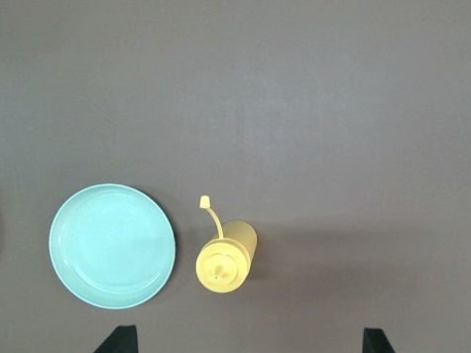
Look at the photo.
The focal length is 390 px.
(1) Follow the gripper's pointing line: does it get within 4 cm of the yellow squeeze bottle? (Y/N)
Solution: N
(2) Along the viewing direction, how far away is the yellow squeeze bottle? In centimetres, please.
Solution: 43.7 cm
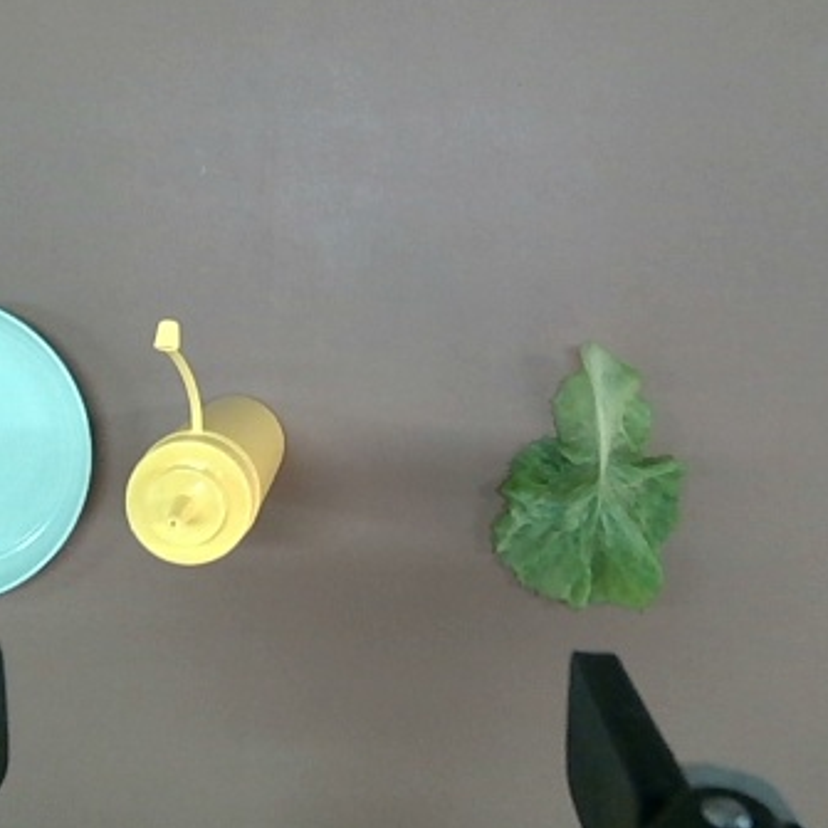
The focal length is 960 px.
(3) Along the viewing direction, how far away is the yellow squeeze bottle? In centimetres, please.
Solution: 44.9 cm
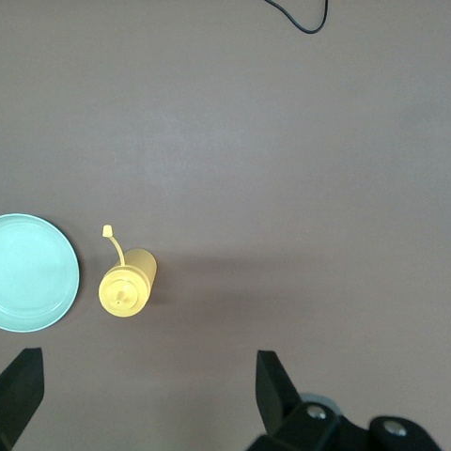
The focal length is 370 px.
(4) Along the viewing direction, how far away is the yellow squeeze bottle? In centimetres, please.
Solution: 43.7 cm
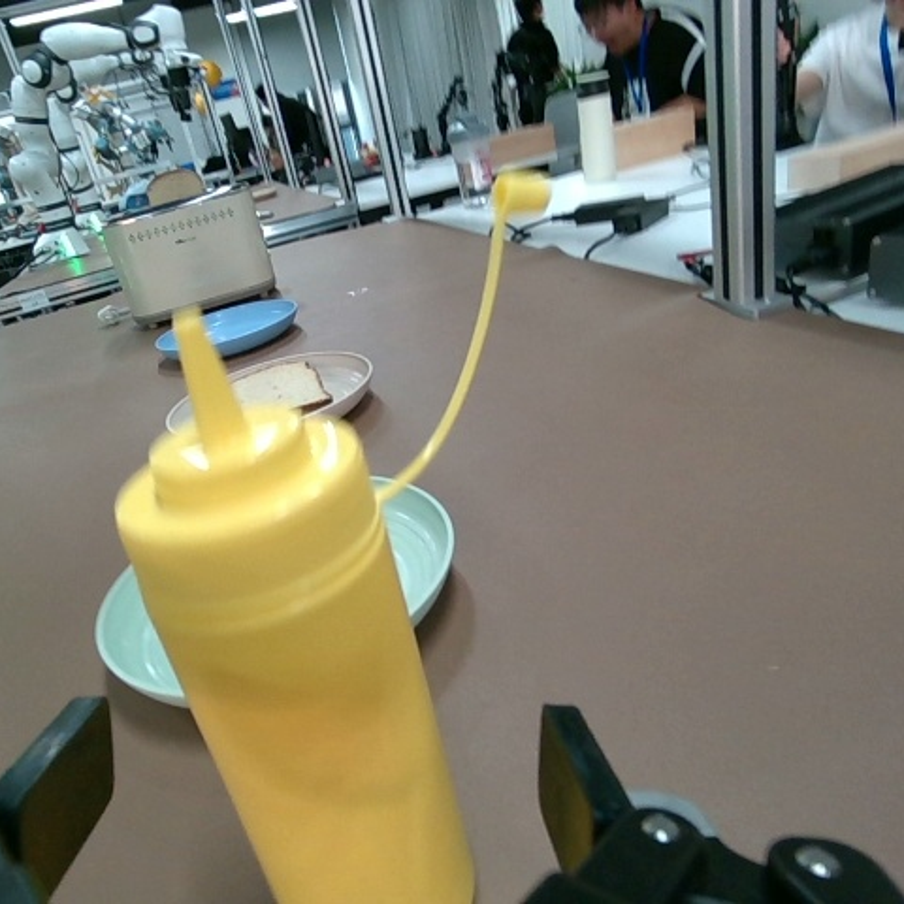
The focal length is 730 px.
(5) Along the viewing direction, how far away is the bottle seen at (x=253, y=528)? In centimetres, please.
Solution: 14.7 cm
